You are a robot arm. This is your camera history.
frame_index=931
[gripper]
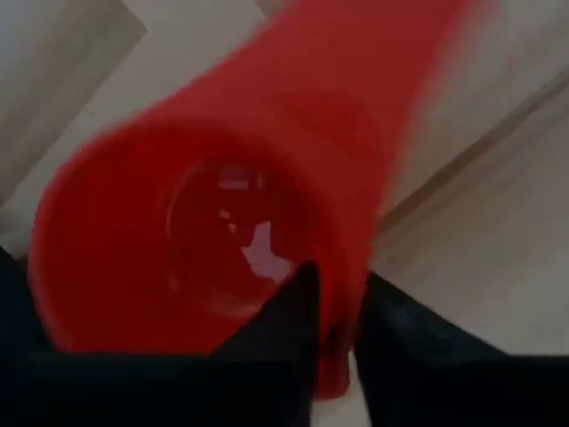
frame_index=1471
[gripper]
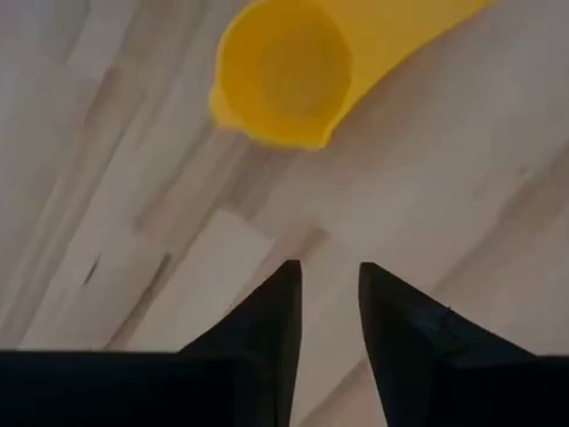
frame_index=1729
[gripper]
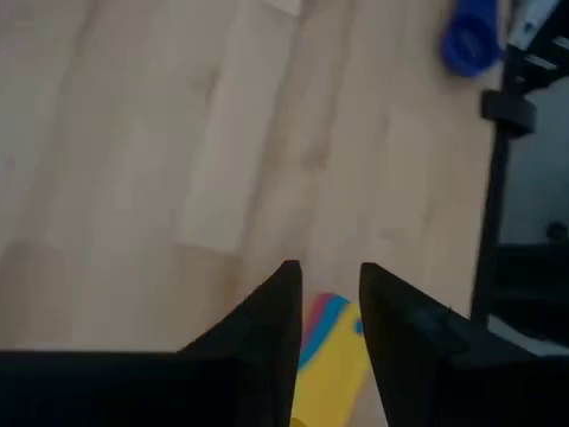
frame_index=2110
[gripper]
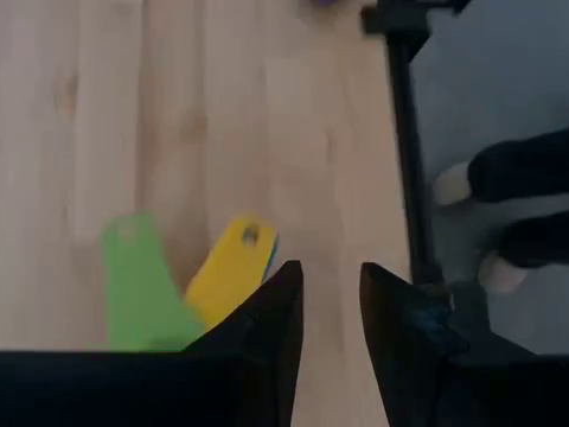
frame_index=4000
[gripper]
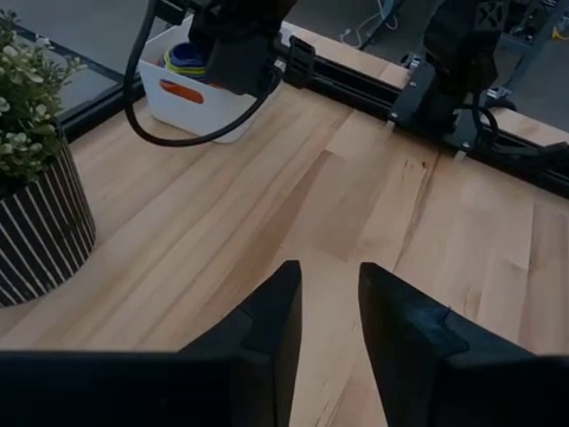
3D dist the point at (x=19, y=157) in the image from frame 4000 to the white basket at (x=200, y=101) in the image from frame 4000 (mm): 240
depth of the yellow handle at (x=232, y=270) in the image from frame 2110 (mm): 217
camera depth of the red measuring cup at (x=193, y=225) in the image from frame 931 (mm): 126
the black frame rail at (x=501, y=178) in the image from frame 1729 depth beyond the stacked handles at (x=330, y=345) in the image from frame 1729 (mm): 120
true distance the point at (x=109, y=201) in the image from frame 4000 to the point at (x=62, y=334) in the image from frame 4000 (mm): 144
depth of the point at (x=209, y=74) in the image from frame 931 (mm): 120
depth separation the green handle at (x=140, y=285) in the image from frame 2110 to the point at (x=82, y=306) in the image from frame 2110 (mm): 56
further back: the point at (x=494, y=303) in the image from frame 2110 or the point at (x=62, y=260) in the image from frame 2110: point at (x=494, y=303) in the image from frame 2110
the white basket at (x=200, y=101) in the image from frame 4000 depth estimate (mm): 448
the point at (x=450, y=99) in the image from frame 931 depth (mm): 113
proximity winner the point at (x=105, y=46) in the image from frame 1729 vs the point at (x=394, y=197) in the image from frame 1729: point at (x=105, y=46) in the image from frame 1729
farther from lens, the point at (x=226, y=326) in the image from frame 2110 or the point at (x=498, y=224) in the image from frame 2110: point at (x=498, y=224) in the image from frame 2110
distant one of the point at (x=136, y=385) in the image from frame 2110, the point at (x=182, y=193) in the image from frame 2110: point at (x=182, y=193) in the image from frame 2110
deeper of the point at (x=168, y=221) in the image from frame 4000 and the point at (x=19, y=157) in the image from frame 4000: point at (x=168, y=221) in the image from frame 4000
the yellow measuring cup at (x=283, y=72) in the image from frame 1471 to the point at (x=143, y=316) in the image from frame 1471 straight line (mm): 193
